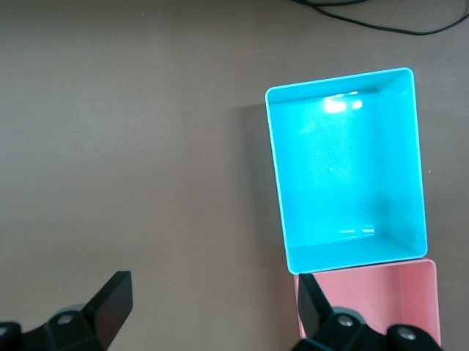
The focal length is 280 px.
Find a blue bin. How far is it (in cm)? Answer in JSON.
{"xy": [344, 131], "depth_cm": 55.9}
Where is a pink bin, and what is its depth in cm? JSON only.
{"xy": [396, 292], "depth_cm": 57.9}
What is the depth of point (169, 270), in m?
0.594
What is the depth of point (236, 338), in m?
0.604
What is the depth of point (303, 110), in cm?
55.7
